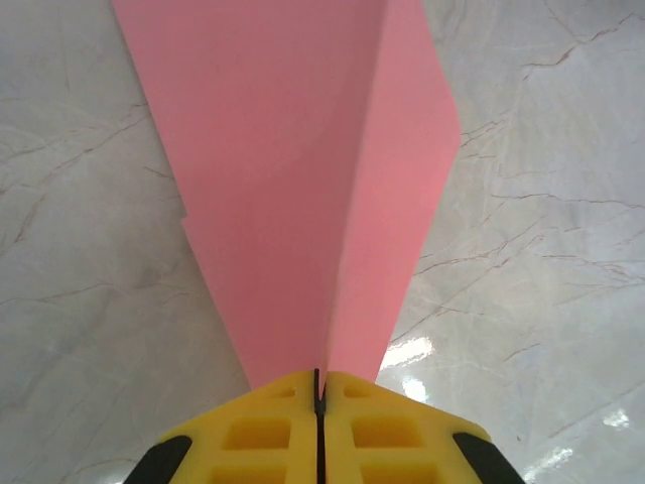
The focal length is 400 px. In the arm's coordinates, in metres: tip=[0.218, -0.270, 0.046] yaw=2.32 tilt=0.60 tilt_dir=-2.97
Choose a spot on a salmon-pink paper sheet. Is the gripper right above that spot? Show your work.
Salmon-pink paper sheet: at (305, 115)
Where the gripper would land: (285, 362)
Offset right in the picture ≈ 0.007 m
Offset up in the picture ≈ 0.078 m
Picture right, in the arm's axes = (cos(yaw), sin(yaw)) = (cos(2.32), sin(2.32)) = (-0.681, 0.732)
Picture up, in the arm's axes = (-sin(yaw), cos(yaw)) = (-0.732, -0.681)
Move = offset right × picture right + offset up × picture up = 0.007 × (-0.681, 0.732) + 0.078 × (-0.732, -0.681) = (-0.062, -0.048) m
Target = tip + move = (0.218, -0.270) + (-0.062, -0.048) = (0.156, -0.318) m
Length of the move = √((-0.062)² + (-0.048)²) = 0.078 m
Lined up (within 0.02 m)? 0.078 ≥ 0.02, so no
